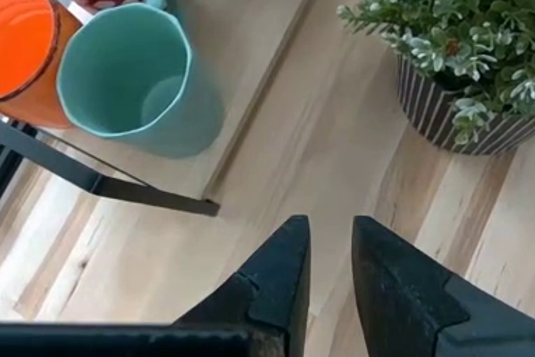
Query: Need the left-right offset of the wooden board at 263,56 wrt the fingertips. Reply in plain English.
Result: Around 36 mm left.
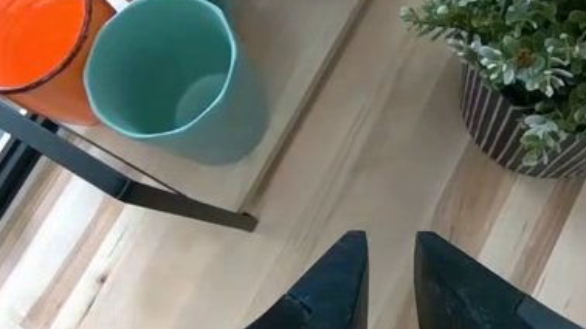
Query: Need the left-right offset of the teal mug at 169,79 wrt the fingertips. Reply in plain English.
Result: Around 135 mm left.
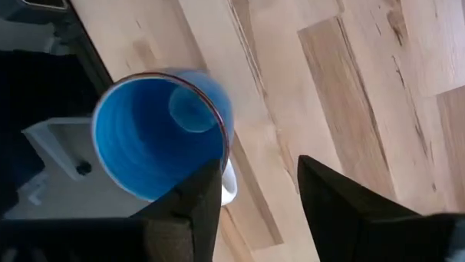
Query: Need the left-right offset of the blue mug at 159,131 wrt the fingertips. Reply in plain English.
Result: Around 83 mm left.
